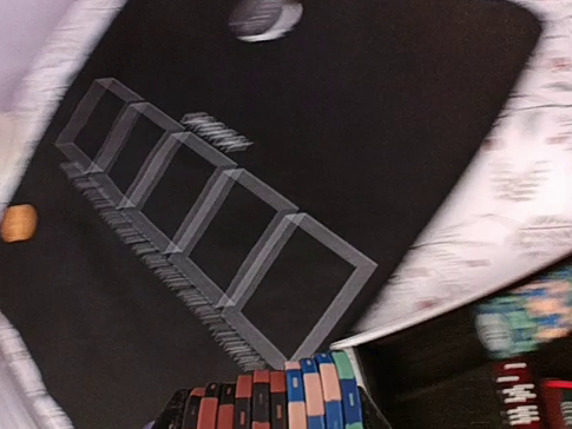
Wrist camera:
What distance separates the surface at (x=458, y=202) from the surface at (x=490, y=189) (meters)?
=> 0.026 meters
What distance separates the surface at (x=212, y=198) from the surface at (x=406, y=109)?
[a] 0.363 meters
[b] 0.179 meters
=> [b] 0.179 meters
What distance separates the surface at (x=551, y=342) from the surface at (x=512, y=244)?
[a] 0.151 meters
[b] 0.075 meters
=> [b] 0.075 meters
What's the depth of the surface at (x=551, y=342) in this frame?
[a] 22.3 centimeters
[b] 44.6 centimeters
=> [a] 22.3 centimeters
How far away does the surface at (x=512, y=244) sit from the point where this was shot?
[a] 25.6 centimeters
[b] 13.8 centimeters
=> [a] 25.6 centimeters
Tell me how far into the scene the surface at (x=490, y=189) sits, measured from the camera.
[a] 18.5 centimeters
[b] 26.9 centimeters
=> [b] 26.9 centimeters
